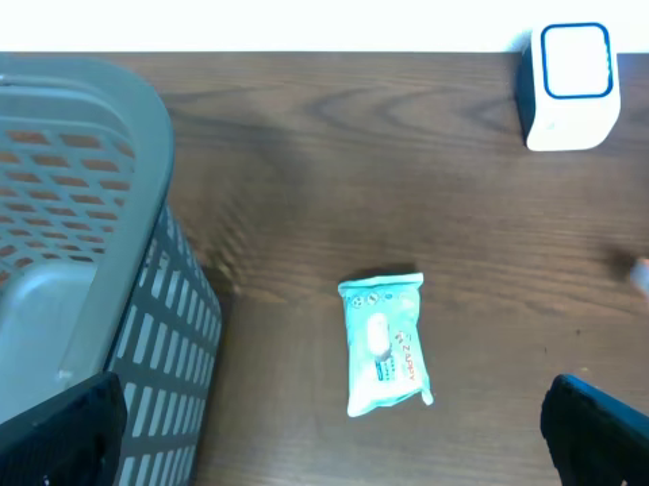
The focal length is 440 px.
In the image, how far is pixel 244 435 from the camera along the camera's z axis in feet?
1.35

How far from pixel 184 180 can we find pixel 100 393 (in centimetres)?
47.0

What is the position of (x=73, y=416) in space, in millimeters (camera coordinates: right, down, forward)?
(-46, 32, 80)

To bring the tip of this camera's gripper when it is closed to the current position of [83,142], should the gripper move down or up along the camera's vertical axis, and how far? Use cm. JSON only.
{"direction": "up", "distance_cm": 9.8}

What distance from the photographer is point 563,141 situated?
0.49 meters

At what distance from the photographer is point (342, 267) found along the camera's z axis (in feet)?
1.54

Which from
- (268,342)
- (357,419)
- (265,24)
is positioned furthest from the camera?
(265,24)

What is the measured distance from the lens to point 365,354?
402mm

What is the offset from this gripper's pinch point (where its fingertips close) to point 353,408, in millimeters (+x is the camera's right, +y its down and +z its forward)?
(27, 118, 305)

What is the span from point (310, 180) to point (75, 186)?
25.9 cm

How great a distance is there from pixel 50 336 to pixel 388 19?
0.53 m

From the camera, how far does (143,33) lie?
0.60 metres

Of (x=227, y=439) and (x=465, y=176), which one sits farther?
(x=465, y=176)

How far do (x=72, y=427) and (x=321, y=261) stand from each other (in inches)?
15.70

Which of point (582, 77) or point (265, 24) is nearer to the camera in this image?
point (582, 77)

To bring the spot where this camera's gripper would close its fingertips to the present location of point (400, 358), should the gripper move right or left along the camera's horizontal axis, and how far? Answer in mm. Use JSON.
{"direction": "right", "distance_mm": 68}

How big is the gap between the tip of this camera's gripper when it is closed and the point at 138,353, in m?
0.18

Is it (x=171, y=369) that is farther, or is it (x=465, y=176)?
(x=465, y=176)

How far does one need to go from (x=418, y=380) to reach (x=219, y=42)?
507 millimetres

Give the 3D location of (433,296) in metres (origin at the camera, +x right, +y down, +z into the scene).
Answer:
(0.112, 0.055, 0.451)

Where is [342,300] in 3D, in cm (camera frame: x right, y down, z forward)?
(1.9, 5.9, 45.4)

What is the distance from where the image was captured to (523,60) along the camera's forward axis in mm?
507

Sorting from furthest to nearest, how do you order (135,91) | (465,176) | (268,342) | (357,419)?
(465,176)
(268,342)
(357,419)
(135,91)

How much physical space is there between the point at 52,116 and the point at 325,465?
1.138 feet

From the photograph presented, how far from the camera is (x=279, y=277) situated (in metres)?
0.47

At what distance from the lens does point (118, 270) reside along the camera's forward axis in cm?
17.7

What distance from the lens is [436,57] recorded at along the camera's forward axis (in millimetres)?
581
